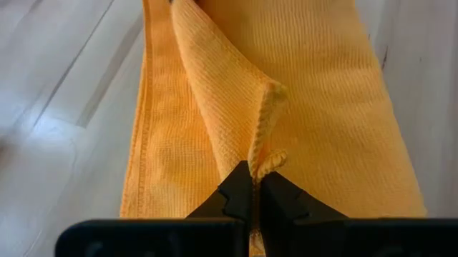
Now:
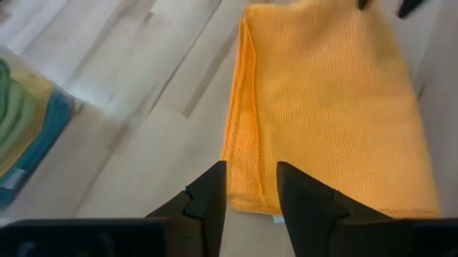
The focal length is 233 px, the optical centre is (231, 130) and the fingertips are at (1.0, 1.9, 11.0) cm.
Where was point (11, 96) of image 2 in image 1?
out of view
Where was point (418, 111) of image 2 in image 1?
[384, 83]
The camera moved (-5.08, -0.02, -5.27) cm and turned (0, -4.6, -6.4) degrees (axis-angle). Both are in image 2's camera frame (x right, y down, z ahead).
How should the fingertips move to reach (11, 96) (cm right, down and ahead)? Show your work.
Match in image 1: out of view, so can't triangulate
Depth by eye ≈ 20.4 cm
Right of the camera ≈ -19.5 cm
Down from the camera ≈ -3.1 cm
From the fingertips = (right, down, depth) - fingertips = (-19.5, -3.1, 20.4) - (1.0, 1.9, 11.0) = (-20.5, -5.0, 9.4) cm
Between the fingers? no
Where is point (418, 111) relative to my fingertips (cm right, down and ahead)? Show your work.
Match in image 1: (384, 83)
Lens distortion: small, but the point shifts too little to triangulate reliably
Depth by eye ≈ 18.6 cm
Right of the camera ≈ 15.2 cm
Down from the camera ≈ -1.6 cm
From the fingertips = (right, down, depth) - fingertips = (15.2, -1.6, 18.6) - (1.0, 1.9, 11.0) = (14.2, -3.5, 7.6) cm
Between the fingers? no
